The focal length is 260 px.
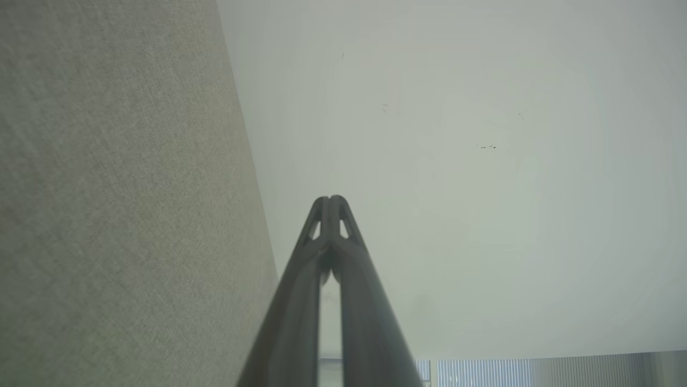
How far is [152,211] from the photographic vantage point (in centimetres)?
18.7

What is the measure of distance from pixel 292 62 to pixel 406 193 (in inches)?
16.33

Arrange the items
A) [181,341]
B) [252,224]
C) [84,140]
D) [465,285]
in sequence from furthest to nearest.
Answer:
[465,285] > [252,224] > [181,341] > [84,140]

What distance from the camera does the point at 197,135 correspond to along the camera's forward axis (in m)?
0.243

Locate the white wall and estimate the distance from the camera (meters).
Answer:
(482, 188), 0.682 meters

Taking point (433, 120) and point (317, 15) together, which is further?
point (433, 120)

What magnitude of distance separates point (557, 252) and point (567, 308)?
0.250m

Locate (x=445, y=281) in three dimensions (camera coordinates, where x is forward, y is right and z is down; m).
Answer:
(0.887, 0.353, 0.327)

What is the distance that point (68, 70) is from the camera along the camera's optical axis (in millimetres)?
126

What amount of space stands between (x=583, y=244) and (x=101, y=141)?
1111mm

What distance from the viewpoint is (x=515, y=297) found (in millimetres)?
877

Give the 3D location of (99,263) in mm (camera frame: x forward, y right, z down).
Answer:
(145, -138, 45)

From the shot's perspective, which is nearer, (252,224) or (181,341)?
(181,341)

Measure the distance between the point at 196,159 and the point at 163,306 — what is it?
0.125 metres

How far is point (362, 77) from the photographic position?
0.533m

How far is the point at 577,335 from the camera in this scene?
0.924 metres

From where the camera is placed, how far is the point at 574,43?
49.3 cm

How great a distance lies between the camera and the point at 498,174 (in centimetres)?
66.0
